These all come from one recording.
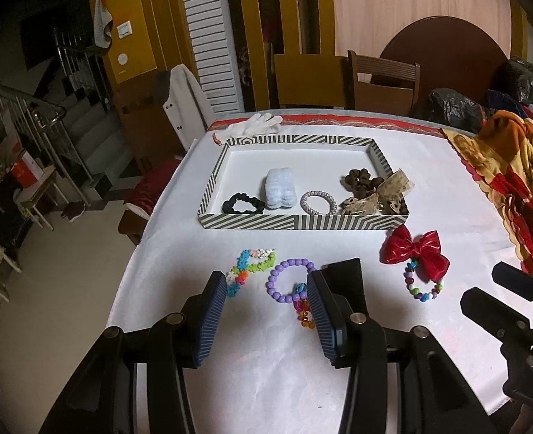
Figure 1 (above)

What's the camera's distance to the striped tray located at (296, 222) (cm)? 31.9
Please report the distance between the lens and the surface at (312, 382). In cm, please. 19.4
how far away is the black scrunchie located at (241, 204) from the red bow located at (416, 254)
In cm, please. 29.6
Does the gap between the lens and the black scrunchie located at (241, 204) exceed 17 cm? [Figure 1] Yes
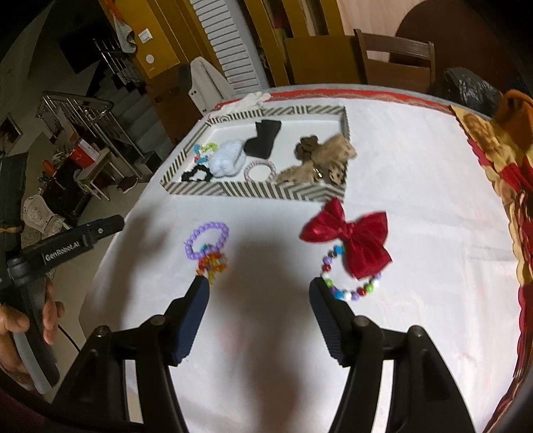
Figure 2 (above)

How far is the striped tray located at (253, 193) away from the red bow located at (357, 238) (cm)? 15.9
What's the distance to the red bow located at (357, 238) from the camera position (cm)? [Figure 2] 20.7
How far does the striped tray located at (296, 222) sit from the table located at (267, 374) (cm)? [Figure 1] 20.9
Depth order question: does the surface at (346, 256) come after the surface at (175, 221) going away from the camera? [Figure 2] No
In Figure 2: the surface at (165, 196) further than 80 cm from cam No
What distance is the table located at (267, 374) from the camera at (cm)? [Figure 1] 20.6
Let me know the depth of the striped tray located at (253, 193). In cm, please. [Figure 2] 29.7
